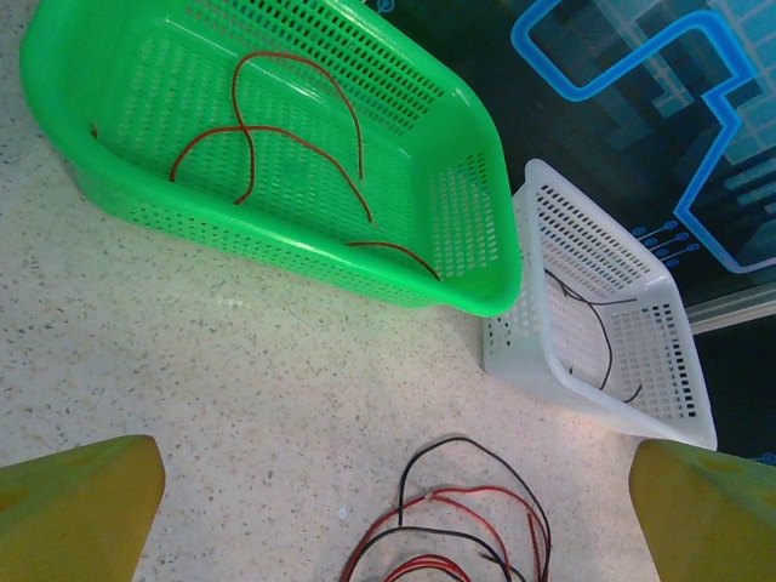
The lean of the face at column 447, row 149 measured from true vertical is 14 degrees.
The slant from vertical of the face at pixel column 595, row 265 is 11 degrees.
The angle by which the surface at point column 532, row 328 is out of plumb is 24 degrees.
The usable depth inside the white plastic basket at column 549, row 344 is 99 millimetres.
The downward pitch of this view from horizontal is 45 degrees.
